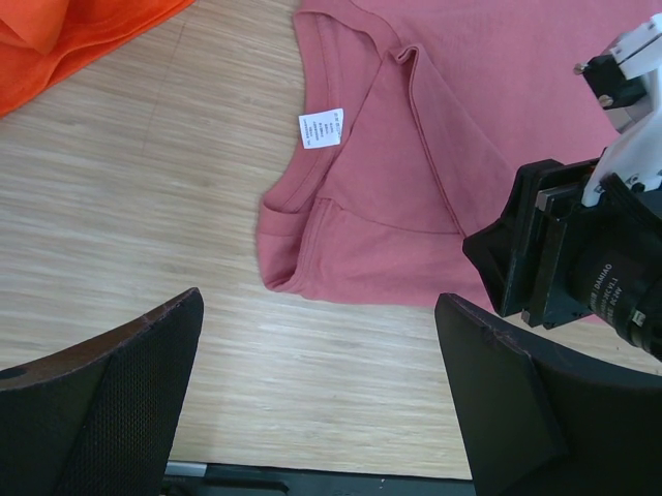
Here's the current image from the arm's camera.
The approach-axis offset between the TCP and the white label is 18.9 cm.
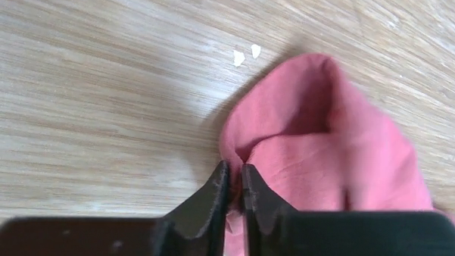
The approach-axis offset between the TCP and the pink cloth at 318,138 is 2.7 cm.
